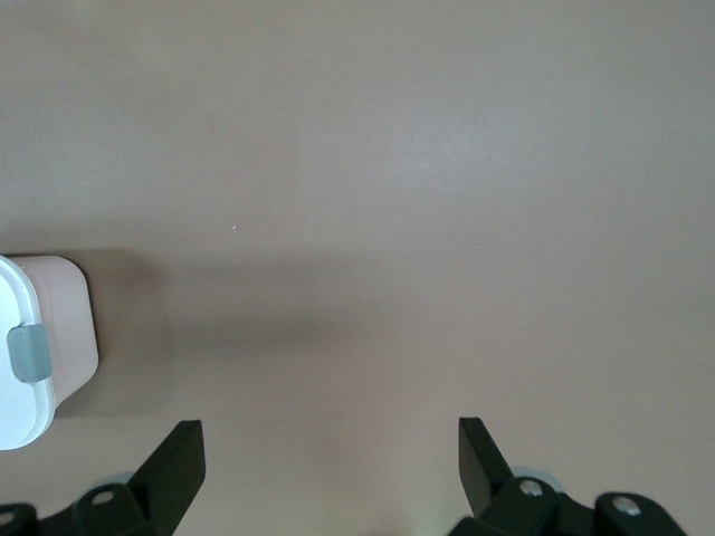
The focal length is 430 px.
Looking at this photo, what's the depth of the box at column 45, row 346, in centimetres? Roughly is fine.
~50 cm.
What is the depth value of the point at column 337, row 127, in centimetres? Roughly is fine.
~57 cm.
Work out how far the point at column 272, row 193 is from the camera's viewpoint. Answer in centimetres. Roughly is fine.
~59 cm.
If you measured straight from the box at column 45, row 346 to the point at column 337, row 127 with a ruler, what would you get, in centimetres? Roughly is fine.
~44 cm.
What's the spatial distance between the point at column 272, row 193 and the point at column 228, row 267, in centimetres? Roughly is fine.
~12 cm.
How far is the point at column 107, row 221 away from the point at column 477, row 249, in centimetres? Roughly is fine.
~52 cm.
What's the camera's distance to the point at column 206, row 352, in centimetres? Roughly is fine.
~64 cm.
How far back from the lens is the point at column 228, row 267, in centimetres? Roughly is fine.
~61 cm.
